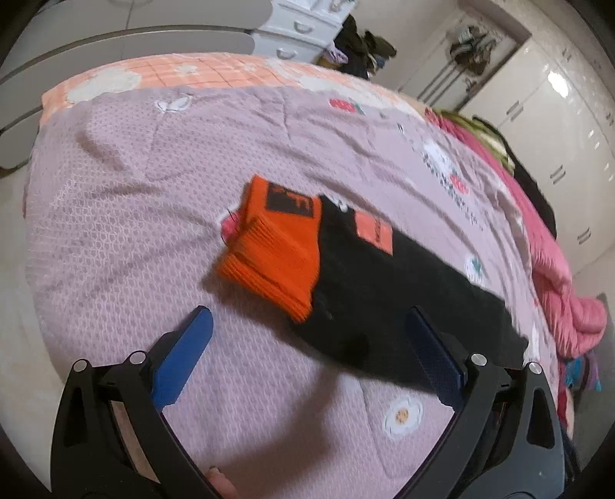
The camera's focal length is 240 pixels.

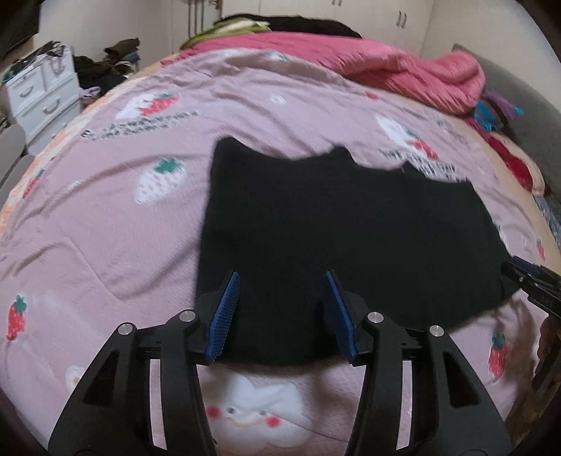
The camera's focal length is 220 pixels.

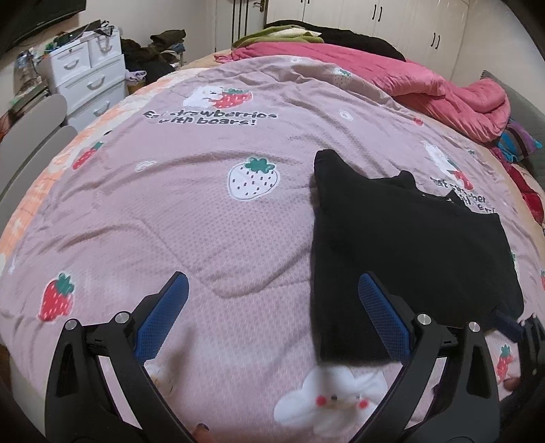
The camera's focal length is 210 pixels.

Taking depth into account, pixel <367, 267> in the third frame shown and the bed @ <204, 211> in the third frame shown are 17 centimeters apart.
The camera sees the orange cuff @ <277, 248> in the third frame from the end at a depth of 12 centimeters.
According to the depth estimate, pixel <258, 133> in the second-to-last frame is 29 centimeters from the camera.
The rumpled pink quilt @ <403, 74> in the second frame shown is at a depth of 69 centimeters.
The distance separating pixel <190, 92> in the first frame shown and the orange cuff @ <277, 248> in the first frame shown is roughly 19 centimeters.
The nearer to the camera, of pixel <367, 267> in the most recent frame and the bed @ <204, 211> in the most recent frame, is pixel <367, 267> in the most recent frame.
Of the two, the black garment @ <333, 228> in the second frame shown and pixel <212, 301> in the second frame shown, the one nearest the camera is pixel <212, 301> in the second frame shown.
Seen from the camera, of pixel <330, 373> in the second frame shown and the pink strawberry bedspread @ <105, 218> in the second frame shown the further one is the pink strawberry bedspread @ <105, 218> in the second frame shown.
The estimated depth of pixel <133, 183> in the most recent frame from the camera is 22 centimeters.
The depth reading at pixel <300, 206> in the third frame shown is 23 centimeters.
